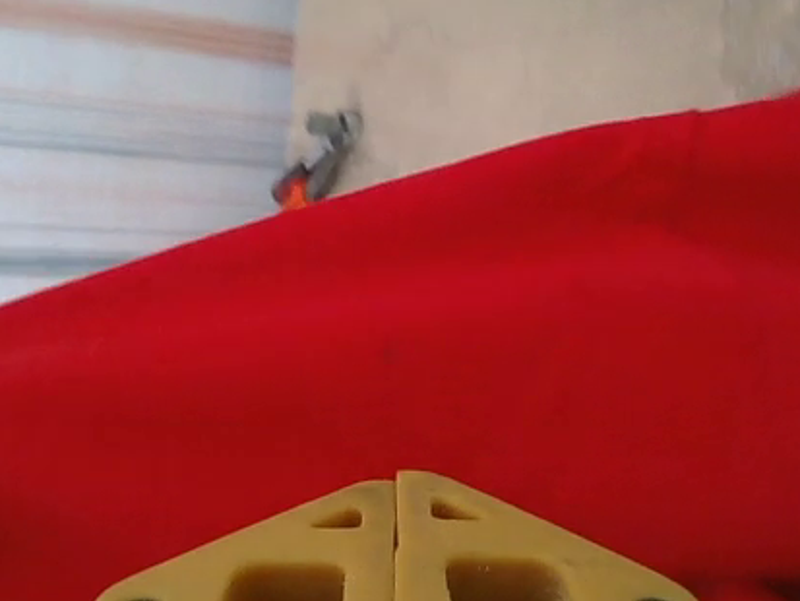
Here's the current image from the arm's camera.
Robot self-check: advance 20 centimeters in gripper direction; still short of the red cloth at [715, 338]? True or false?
false
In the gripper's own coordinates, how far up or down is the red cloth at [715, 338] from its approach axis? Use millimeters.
down 34
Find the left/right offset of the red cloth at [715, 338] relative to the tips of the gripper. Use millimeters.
right 77
